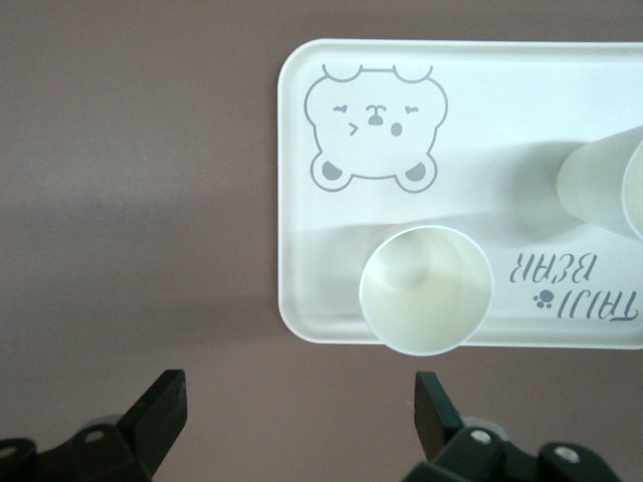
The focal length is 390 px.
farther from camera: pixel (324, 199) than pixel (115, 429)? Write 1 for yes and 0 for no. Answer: 1
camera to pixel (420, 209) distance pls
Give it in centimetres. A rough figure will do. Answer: 29 centimeters
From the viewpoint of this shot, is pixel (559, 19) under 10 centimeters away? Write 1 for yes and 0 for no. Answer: 0
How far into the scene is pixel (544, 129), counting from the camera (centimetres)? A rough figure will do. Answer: 28 centimeters
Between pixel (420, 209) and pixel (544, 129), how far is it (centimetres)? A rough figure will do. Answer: 11 centimeters
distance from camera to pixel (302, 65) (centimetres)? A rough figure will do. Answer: 28 centimeters
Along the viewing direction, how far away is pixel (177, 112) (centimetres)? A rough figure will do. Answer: 29 centimeters
